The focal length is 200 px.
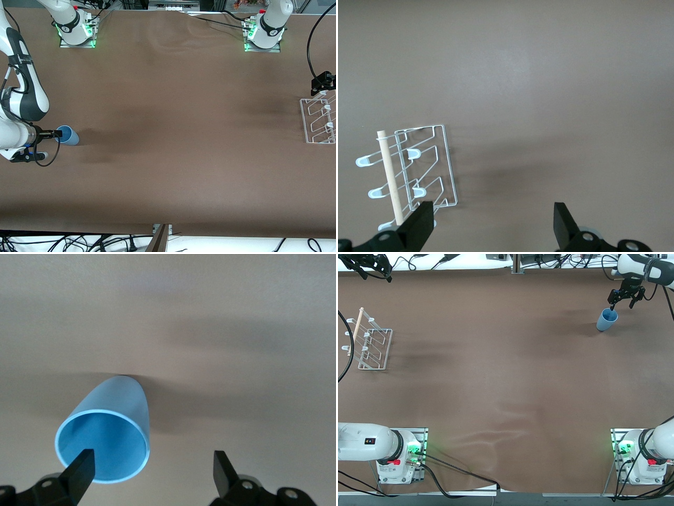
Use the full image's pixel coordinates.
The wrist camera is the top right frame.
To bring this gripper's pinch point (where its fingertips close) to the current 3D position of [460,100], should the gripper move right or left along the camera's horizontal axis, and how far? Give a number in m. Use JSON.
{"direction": "left", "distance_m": 0.113}

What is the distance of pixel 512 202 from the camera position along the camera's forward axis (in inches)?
22.37

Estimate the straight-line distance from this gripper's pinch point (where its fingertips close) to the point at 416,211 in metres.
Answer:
0.059

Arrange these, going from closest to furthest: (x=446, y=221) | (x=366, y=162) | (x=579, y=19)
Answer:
(x=366, y=162)
(x=579, y=19)
(x=446, y=221)

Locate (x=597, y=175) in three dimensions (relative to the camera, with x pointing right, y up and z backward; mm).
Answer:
(246, -129, -558)

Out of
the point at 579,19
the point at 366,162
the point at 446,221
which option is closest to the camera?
the point at 366,162

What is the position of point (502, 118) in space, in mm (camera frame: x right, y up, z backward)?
(-12, 26, -538)

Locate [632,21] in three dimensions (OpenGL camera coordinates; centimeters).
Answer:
(31.4, 26.7, -50.5)

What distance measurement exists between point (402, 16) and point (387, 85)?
178mm

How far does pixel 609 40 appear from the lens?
511 millimetres

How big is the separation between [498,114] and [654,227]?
54.7 cm

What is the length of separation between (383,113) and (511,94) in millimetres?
343

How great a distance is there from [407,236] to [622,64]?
58.3 cm

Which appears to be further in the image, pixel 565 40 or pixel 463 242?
pixel 463 242

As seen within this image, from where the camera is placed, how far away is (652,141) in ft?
1.788

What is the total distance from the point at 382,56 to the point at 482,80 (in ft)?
0.870

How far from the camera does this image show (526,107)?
53.4 centimetres

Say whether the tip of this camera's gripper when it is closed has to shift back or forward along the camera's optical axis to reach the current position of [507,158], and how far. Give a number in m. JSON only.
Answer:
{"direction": "forward", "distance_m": 0.388}

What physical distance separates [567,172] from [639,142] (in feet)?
0.690

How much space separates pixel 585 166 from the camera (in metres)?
0.555

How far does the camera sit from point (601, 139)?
0.545 m

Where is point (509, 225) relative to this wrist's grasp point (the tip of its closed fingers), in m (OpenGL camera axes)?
(0.014, -0.213, -0.413)

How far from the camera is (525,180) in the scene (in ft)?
1.838

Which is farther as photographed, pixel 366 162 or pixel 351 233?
pixel 351 233

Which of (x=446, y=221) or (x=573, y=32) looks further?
(x=446, y=221)

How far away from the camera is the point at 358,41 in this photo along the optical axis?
514 mm

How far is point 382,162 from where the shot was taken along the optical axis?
55.6cm
